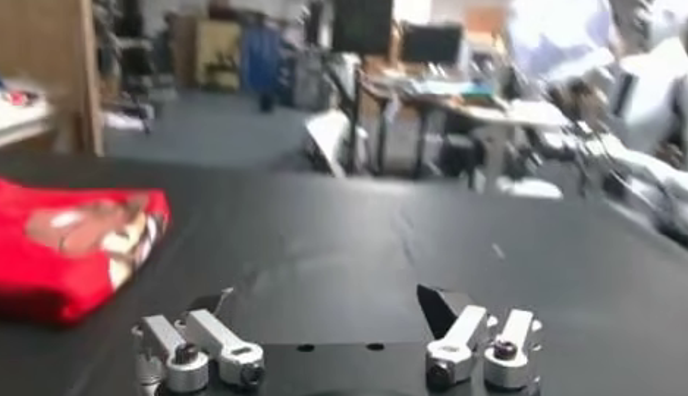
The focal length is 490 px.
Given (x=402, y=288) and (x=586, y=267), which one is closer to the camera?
(x=402, y=288)

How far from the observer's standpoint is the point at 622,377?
0.42 metres

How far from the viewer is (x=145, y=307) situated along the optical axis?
15.56 inches

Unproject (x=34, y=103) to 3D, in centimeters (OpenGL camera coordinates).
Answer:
(-74.4, 22.7, -109.4)

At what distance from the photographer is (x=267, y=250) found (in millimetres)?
554

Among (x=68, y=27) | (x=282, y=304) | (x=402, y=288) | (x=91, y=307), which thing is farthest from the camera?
(x=68, y=27)

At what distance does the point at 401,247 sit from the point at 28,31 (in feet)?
4.69

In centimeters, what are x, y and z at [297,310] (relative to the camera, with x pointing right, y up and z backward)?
(-4.3, -10.1, -43.7)

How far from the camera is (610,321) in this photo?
52.1cm

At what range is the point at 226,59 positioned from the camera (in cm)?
535.2

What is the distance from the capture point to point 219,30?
527.4 cm

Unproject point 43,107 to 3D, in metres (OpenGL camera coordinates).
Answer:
(-0.730, 0.218, -1.108)

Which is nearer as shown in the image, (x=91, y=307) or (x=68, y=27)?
(x=91, y=307)

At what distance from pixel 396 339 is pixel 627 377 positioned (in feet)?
0.63

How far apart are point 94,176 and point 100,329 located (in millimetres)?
425

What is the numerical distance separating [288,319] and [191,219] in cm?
25.0

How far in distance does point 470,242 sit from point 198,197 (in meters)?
0.39

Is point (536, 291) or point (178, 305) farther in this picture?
point (536, 291)

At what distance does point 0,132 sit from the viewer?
0.93m

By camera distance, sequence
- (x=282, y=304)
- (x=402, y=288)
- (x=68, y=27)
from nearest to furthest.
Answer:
(x=282, y=304), (x=402, y=288), (x=68, y=27)

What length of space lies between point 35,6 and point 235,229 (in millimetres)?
1291

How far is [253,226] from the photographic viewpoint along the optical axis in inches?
24.41

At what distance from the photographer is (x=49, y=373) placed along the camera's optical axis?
30.3cm
